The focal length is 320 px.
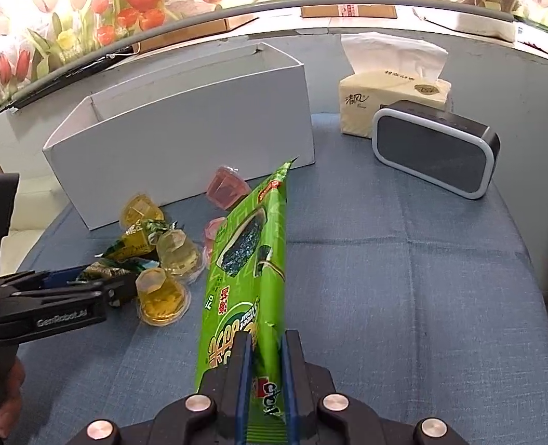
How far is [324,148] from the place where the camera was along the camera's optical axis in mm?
394

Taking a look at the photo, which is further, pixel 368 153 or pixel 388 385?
pixel 368 153

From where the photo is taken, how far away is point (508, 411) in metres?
0.14

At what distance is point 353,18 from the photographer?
554mm

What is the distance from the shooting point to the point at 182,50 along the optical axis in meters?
0.54

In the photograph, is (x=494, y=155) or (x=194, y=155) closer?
(x=494, y=155)

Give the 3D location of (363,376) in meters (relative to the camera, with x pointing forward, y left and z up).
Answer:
(0.179, -0.058, -0.096)

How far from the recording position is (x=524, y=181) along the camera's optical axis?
541 millimetres

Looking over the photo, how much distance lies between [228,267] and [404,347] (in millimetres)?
128

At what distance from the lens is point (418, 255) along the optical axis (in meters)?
0.24

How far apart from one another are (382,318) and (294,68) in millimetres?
242

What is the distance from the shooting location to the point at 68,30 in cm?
47.9

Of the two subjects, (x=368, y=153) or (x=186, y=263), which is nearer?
(x=186, y=263)

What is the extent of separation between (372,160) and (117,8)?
1.781ft

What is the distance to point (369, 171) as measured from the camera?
0.34m

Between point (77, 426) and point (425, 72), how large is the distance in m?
0.50

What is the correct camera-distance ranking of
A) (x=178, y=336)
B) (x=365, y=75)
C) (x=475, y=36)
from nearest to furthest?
(x=178, y=336) < (x=365, y=75) < (x=475, y=36)

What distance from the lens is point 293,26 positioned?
52.0cm

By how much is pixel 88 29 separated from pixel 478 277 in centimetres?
74.2

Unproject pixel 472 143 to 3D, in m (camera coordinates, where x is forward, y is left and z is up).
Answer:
(0.253, -0.186, 0.079)

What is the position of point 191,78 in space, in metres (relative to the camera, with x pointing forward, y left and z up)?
(0.449, 0.125, 0.227)

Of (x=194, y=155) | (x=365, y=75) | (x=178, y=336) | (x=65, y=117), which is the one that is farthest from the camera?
(x=65, y=117)

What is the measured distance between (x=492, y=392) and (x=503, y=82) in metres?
0.55
